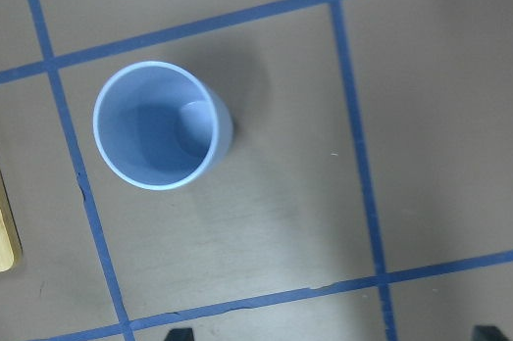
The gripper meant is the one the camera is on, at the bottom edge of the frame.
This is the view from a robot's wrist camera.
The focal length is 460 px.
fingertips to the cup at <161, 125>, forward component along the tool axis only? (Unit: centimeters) 23.1
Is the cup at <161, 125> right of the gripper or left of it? left
